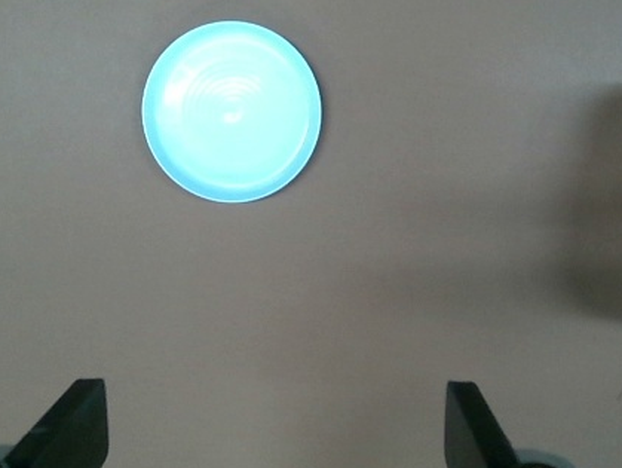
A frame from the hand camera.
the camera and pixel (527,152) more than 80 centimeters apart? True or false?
false
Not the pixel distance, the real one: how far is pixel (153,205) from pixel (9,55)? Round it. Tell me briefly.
Roughly 22 centimeters in a straight line.
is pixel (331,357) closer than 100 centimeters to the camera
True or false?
true
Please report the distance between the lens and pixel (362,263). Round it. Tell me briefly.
63 centimeters.
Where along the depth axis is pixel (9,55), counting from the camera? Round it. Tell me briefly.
60 centimeters or so.
